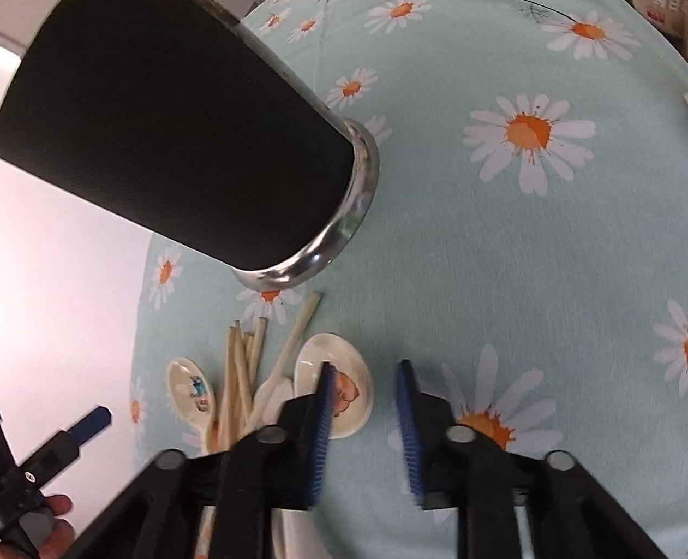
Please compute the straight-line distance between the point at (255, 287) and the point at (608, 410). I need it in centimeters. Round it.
About 18 centimeters, straight-line.
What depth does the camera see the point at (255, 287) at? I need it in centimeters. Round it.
19 centimeters or so.
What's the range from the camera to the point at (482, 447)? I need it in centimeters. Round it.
7 centimeters, roughly.
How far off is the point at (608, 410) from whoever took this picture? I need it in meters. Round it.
Roughly 0.08 meters.
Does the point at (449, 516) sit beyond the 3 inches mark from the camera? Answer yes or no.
yes
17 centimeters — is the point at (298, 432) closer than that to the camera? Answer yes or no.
yes
